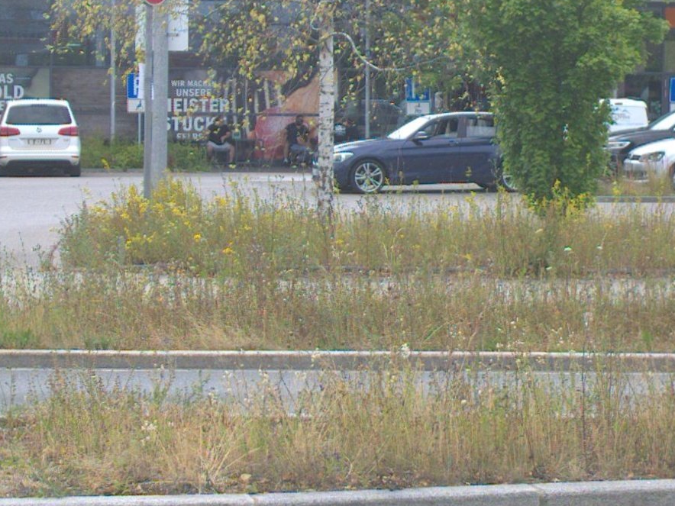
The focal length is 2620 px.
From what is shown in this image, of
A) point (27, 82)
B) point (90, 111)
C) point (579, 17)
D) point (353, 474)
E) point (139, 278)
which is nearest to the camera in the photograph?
point (353, 474)

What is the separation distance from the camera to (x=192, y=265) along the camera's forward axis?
1739cm

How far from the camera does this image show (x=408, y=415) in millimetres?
9885

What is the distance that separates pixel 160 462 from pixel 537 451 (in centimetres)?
141

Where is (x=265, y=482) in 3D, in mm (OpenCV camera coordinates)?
(-263, 825, 9489)

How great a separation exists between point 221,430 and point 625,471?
1.67m

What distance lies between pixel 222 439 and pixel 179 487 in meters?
1.02

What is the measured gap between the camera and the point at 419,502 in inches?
363

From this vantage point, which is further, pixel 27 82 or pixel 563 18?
pixel 27 82

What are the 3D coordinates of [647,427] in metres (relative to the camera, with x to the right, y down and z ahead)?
(1.19, 0.67, 10.13)

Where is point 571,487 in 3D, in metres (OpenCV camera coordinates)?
(0.86, 0.85, 9.58)

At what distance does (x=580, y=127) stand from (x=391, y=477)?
65.3ft

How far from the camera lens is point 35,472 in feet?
32.0

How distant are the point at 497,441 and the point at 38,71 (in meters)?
59.4

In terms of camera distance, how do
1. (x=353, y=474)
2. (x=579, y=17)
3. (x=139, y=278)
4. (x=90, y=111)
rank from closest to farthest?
(x=353, y=474) → (x=139, y=278) → (x=579, y=17) → (x=90, y=111)

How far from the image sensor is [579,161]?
1158 inches

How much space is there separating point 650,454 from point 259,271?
25.9 feet

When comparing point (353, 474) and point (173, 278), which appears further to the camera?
point (173, 278)

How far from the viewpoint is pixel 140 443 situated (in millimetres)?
10103

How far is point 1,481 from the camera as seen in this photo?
32.2ft

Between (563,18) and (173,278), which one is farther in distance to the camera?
(563,18)

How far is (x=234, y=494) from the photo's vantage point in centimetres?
933

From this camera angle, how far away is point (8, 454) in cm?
1040
